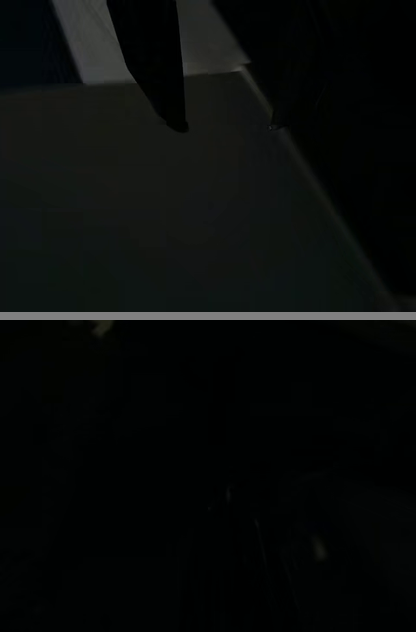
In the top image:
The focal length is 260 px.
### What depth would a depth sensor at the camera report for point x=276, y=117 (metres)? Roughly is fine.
That's 0.10 meters.

